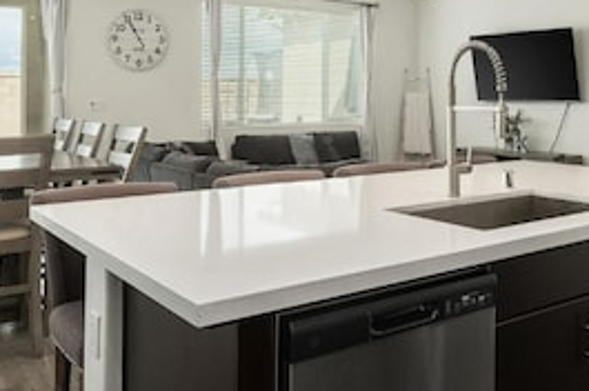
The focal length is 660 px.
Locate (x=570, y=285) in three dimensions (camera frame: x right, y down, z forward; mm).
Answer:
(737, 230, 1813)

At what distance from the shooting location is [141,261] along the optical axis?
142 centimetres

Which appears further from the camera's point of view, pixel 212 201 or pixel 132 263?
pixel 212 201

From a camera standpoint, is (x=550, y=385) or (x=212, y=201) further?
(x=212, y=201)

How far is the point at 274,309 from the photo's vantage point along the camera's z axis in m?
1.24

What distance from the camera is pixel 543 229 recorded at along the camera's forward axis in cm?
174

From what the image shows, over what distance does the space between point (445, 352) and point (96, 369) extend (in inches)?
34.3

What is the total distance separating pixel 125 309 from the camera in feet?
5.53

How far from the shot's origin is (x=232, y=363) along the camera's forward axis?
1.29 m

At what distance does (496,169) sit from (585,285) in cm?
129

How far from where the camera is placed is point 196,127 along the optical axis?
6946mm

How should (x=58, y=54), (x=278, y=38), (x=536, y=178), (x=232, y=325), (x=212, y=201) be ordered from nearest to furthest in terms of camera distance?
(x=232, y=325)
(x=212, y=201)
(x=536, y=178)
(x=58, y=54)
(x=278, y=38)

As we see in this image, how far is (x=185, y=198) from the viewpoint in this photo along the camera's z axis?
85.7 inches

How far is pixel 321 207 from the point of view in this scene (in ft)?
6.82

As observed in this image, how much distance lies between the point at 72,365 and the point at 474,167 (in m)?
1.89

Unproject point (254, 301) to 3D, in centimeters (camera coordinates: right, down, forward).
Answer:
(-7, 18, 121)

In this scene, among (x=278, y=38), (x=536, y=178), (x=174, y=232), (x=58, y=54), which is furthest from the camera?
(x=278, y=38)

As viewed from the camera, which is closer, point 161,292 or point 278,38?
point 161,292

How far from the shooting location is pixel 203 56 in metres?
6.89

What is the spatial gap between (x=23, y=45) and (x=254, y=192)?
4.49 meters

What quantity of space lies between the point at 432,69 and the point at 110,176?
5.92 m

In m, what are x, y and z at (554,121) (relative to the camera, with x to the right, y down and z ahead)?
(2.90, -0.85, 7.28)

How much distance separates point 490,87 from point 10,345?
6.08m
